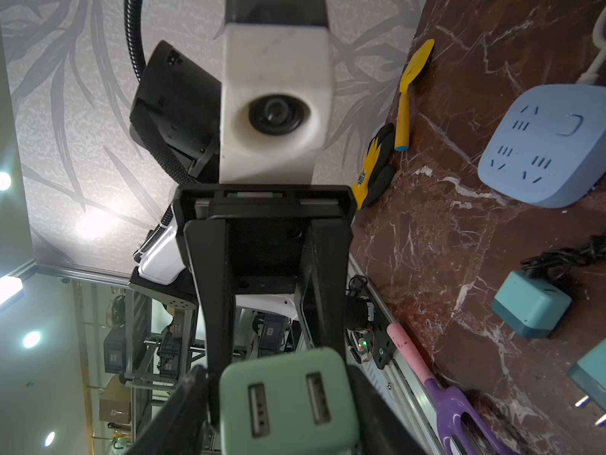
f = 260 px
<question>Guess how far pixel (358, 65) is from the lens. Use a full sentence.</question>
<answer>Relative to the camera, pixel (358, 65) sits at a depth of 68.1 cm.</answer>
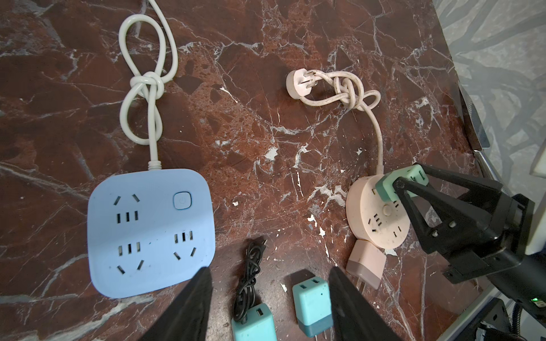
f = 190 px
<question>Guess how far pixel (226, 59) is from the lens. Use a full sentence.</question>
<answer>Relative to the camera, pixel (226, 59) sits at a depth of 25.8 cm.</answer>
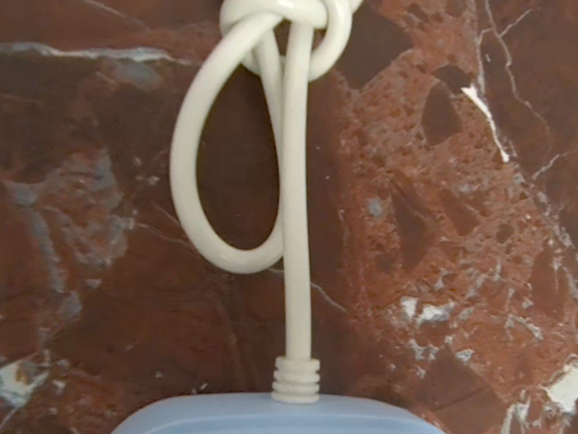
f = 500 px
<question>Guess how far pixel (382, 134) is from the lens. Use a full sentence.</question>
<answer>Relative to the camera, pixel (382, 134) sits at a depth of 15.6 cm.</answer>
